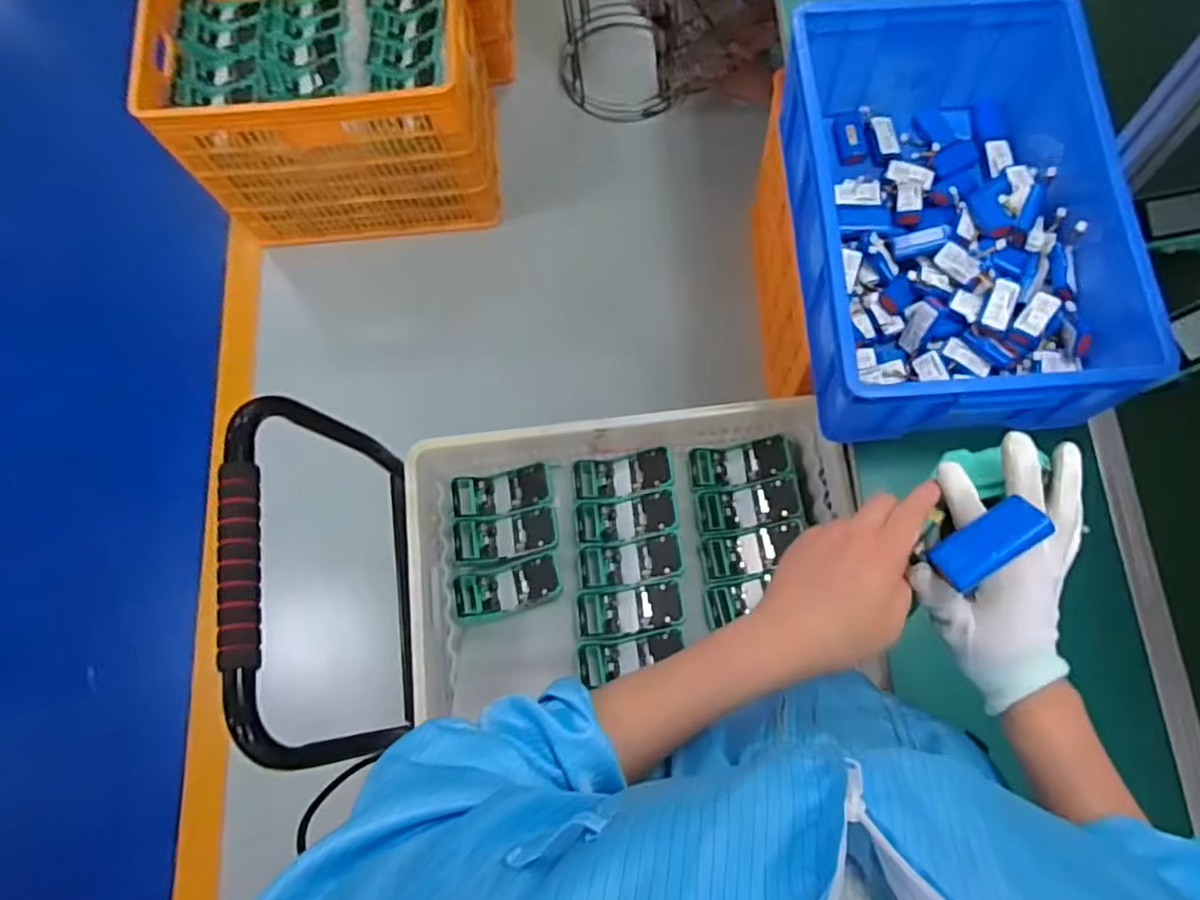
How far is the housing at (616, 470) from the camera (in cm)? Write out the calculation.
Endpoints: (573, 483), (671, 467)
Physical span ≈ 16.7 cm
Apparent span = √((671 − 573)² + (483 − 467)²) = 99 px
Focal length ≈ 640 px
Depth = focal length × physical span ÷ apparent span = 640 × 16.7 ÷ 99 = 108.0 cm
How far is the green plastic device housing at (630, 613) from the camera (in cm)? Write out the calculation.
Endpoints: (577, 619), (682, 604)
Physical span ≈ 17.0 cm
Apparent span = √((682 − 577)² + (619 − 604)²) = 106 px
Depth = focal length × physical span ÷ apparent span = 640 × 17.0 ÷ 106 = 102.6 cm
